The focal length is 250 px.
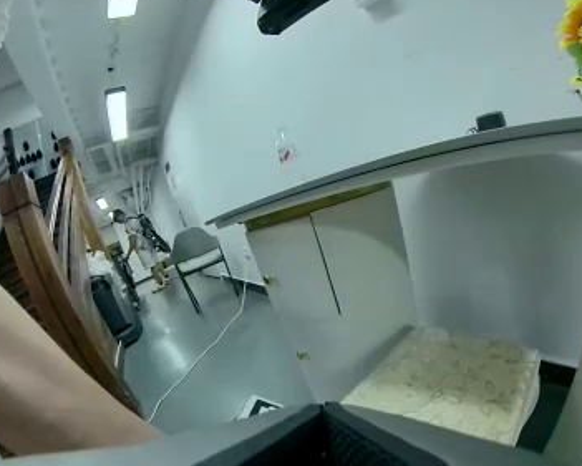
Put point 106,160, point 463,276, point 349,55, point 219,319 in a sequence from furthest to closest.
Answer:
point 106,160, point 219,319, point 349,55, point 463,276

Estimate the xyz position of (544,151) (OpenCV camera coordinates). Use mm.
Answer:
(192, -73, 139)

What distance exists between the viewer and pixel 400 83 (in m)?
0.674

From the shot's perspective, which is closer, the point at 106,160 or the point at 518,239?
the point at 518,239

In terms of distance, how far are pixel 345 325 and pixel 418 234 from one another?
0.442 m

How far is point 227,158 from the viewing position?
6.191 feet

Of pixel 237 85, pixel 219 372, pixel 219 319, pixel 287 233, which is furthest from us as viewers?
pixel 219 319

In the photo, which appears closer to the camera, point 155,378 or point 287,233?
point 287,233

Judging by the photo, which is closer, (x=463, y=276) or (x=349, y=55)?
(x=463, y=276)

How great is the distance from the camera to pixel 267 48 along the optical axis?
111.1cm

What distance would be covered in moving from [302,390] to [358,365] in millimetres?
503

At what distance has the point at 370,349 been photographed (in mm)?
538

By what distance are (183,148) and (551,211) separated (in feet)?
10.411

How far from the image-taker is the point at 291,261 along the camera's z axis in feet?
1.693

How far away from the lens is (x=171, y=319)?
2.345m

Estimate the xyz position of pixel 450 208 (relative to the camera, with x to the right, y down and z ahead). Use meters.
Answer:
(0.456, -0.084, 0.652)

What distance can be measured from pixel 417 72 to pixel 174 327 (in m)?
2.438

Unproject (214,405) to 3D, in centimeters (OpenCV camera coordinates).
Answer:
(-37.7, 78.2, 99.8)

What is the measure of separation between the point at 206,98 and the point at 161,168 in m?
3.060

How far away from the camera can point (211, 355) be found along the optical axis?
1.465 metres

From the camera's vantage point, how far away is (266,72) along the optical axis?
1.182 m

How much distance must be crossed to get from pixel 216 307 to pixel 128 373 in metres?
0.949

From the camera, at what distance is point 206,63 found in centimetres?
170.2
